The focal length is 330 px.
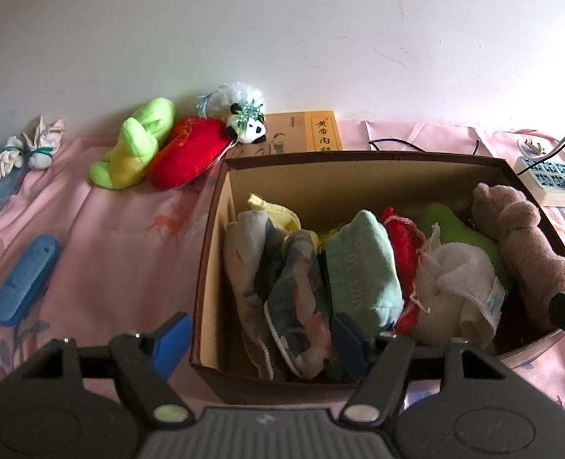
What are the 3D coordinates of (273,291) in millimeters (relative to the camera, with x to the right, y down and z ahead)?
(-7, 48, 251)

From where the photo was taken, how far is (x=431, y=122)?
22.82 inches

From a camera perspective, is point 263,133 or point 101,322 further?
point 263,133

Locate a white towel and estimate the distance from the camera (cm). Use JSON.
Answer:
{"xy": [459, 290], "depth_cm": 22.4}

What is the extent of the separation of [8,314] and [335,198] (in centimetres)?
44.4

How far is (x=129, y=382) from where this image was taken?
0.067m

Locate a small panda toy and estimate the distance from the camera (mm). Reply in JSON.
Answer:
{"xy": [249, 122], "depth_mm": 501}

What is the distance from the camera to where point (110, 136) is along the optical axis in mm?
584

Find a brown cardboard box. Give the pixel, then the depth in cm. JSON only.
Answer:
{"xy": [209, 255], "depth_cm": 24.7}

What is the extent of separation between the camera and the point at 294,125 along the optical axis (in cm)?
54.9

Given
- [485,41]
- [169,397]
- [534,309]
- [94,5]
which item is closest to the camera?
[169,397]

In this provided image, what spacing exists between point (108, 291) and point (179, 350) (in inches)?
11.70

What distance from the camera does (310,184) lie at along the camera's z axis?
13.29 inches

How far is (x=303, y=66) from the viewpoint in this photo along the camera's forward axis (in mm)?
514

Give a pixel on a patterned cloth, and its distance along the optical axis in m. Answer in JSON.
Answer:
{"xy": [293, 298], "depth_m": 0.242}

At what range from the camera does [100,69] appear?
49.0cm

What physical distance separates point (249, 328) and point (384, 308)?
0.113 m

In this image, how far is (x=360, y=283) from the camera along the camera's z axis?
225 mm

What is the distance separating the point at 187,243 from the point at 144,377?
0.338 m

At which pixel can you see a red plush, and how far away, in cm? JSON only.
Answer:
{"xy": [187, 153], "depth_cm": 45.3}

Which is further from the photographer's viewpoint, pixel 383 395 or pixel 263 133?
pixel 263 133

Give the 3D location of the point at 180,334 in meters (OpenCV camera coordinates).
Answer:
(-0.040, 0.042, 0.120)

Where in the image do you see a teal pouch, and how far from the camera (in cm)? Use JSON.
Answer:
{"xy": [361, 267], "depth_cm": 23.0}
